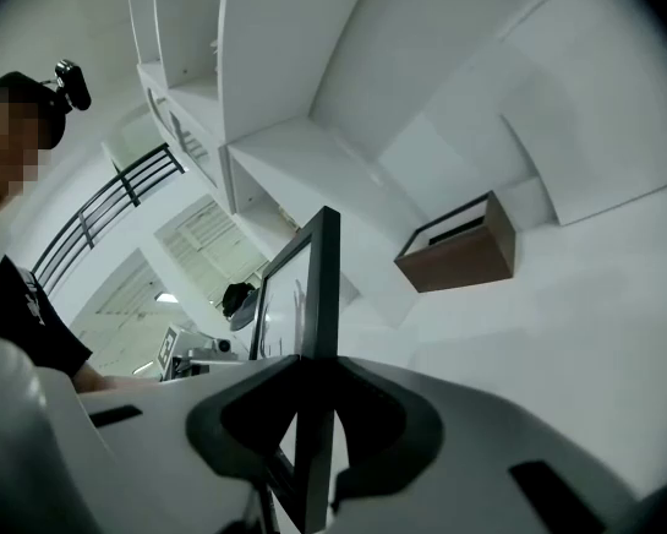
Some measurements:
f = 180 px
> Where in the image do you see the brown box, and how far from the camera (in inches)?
<457, 251>, 10.4 inches
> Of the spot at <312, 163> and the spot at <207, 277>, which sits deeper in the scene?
The spot at <207, 277>
